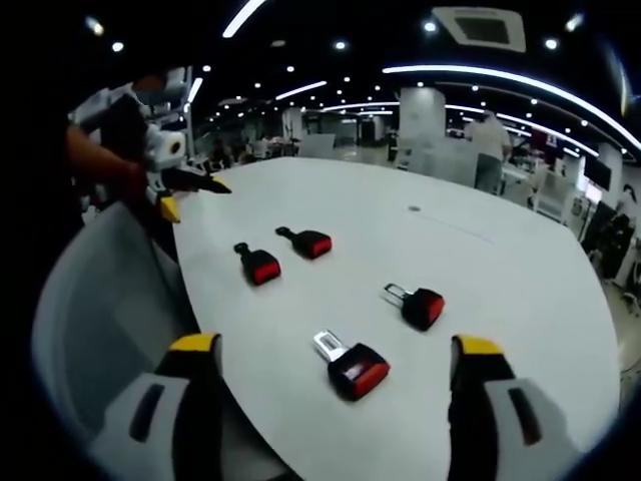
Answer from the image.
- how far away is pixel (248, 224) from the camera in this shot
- 517 millimeters
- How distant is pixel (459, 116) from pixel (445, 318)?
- 5798 millimeters
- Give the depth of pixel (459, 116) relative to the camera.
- 3792 millimeters
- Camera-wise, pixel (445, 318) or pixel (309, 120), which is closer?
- pixel (445, 318)
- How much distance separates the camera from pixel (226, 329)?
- 238 millimeters
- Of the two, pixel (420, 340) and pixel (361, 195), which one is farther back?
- pixel (361, 195)
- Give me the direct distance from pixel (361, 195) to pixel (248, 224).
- 384 millimeters
